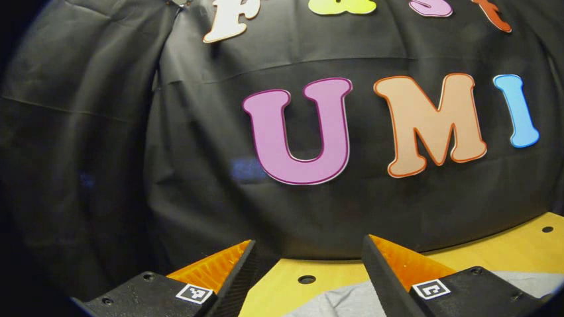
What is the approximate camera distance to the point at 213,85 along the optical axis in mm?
676

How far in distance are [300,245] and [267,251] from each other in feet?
0.417

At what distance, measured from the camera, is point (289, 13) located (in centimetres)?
59.8

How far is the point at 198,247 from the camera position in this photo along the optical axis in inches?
25.91

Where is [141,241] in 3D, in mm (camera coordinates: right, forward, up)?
(-497, 565, -329)

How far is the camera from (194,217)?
0.670 meters

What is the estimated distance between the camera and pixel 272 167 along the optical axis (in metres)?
0.623

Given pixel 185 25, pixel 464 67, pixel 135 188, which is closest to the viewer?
pixel 464 67

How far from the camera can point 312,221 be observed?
612 mm

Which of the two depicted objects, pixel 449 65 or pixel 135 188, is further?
pixel 135 188

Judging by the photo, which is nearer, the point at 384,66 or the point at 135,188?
the point at 384,66

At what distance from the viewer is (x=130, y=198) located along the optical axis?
22.32 inches

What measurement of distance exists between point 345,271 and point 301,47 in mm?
807

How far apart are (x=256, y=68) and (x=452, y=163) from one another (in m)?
0.693

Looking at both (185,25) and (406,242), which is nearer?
(406,242)

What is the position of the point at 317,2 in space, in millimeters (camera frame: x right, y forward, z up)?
(106, 563, 642)

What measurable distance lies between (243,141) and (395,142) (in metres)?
0.447

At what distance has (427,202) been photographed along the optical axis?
494mm

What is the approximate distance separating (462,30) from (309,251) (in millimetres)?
1055

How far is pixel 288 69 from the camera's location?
1.967ft

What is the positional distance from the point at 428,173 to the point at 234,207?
0.606 meters

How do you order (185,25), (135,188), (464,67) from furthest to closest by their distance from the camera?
(185,25) > (135,188) > (464,67)

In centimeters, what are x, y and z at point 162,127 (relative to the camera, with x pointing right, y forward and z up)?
(-44.7, 68.8, 12.1)
